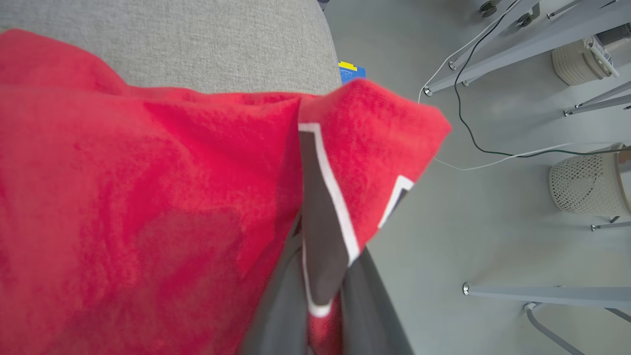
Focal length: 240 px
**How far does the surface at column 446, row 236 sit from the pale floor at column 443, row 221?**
about 5.8 cm

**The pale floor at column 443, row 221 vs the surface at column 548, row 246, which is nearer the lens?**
the pale floor at column 443, row 221

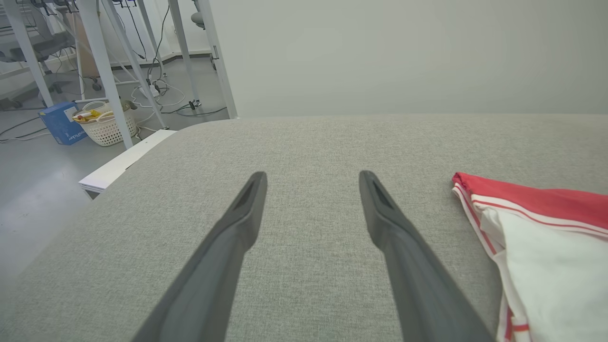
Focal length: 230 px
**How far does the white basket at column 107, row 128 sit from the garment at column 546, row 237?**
about 159.8 cm

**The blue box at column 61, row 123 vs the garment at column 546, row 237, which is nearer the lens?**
the garment

